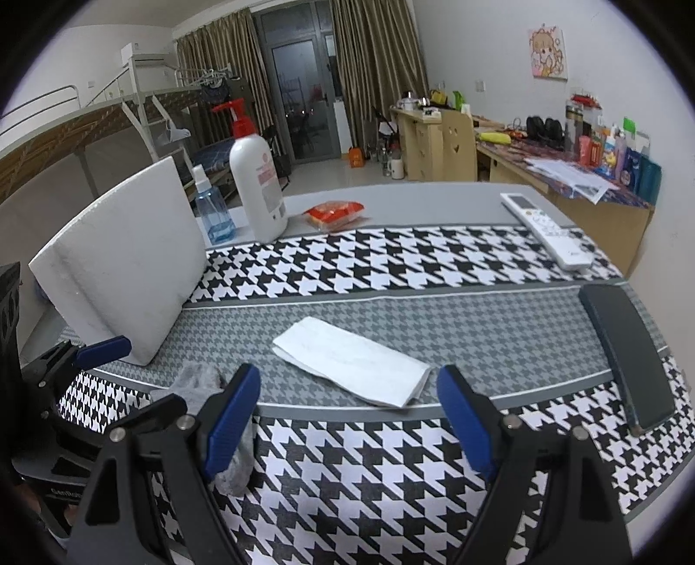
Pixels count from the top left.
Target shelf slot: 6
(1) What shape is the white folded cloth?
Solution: A flat rectangle
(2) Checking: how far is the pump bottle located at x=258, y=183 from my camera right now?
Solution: Maybe 28.6 cm.
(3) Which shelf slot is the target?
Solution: Slot 6
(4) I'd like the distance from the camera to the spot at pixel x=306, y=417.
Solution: Roughly 16.1 cm.
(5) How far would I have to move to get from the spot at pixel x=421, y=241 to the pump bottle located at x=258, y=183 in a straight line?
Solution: Just about 20.5 cm.
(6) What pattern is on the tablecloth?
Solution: It has a houndstooth pattern with a grey band across the middle.
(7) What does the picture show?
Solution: A gripper reaches over a table with a patterned cloth, bottles, folded cloths and a few other items, in a room with a bunk bed and desks.
